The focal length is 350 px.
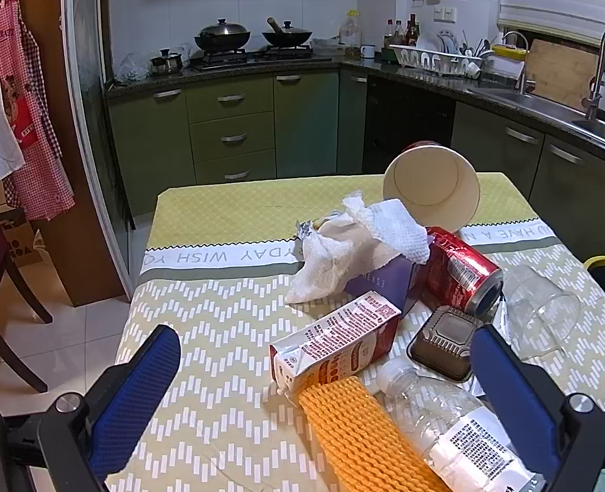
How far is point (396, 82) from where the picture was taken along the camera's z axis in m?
1.43

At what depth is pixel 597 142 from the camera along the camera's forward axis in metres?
0.70

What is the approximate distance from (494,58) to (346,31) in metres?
1.19

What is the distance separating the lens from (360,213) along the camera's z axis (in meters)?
0.30

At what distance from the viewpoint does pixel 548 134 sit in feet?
2.76

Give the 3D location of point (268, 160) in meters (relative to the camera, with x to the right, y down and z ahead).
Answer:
(-0.196, -0.477, 1.936)

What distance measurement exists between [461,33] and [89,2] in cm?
192.4

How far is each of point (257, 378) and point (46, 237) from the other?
1.28 meters

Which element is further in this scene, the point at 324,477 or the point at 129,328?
the point at 129,328

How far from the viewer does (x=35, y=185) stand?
0.93 meters

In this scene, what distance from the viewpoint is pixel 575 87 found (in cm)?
104.3

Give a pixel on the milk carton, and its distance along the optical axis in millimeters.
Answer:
[336, 341], 252 millimeters

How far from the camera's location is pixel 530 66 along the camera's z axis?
1232 mm

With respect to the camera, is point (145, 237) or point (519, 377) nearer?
point (519, 377)

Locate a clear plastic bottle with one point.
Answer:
[454,435]

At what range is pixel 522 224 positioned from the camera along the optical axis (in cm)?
47.9

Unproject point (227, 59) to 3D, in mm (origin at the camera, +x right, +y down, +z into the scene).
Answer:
(-437, -1044, 1759)

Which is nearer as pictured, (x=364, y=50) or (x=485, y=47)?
(x=485, y=47)

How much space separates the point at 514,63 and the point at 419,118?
2.075 feet
